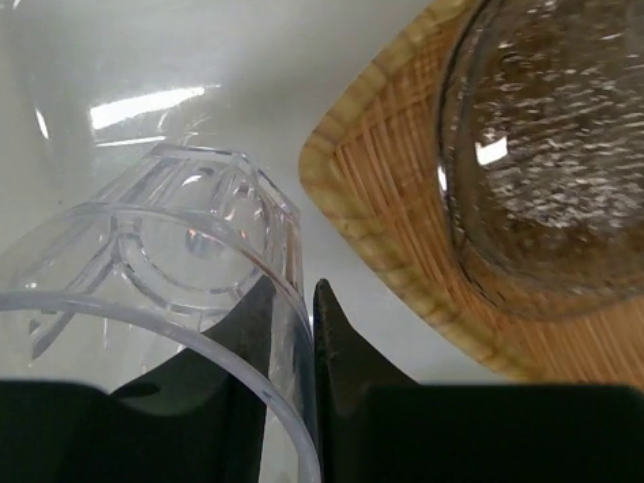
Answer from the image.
Find the woven plate. Give the pixel, then the depth in cm.
Answer: (369, 184), 19.7 cm
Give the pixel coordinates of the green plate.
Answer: not visible
How far away from the viewer does the point at (561, 305) sit? [cm] Number only.
Answer: 23.0
